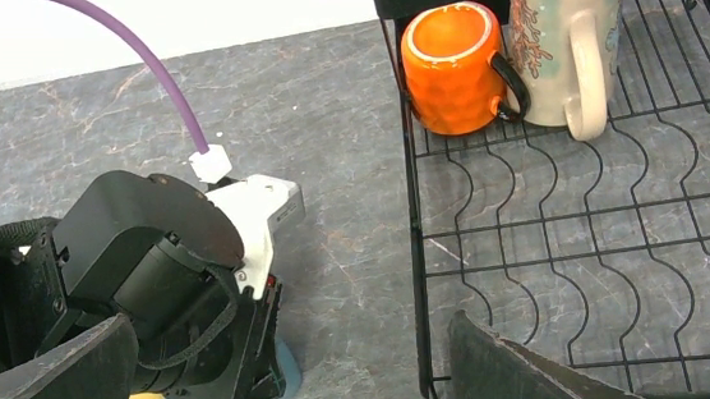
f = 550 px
1. Align with the tall cream mug near (x=563, y=8): left or right?
A: left
B: right
B
2. left or right of the jaws: the orange mug near (x=459, y=70)
A: left
B: right
B
